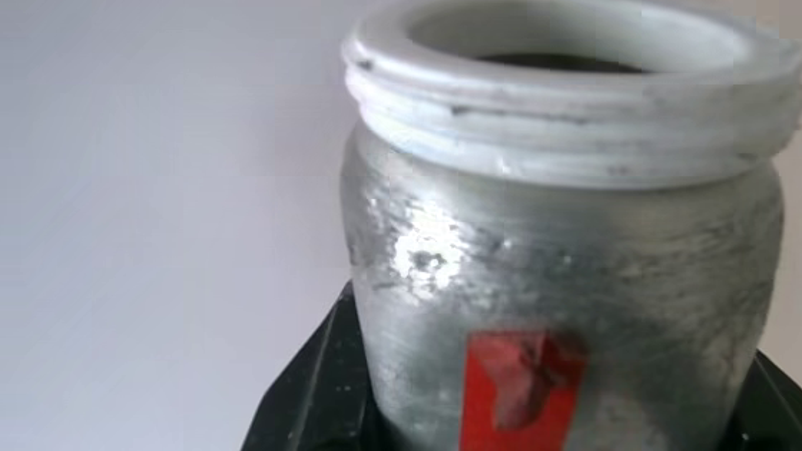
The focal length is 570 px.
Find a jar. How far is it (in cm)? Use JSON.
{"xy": [566, 259], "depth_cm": 5.2}
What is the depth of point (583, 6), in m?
0.064
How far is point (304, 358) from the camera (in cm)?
7.1
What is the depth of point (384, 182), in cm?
5.6
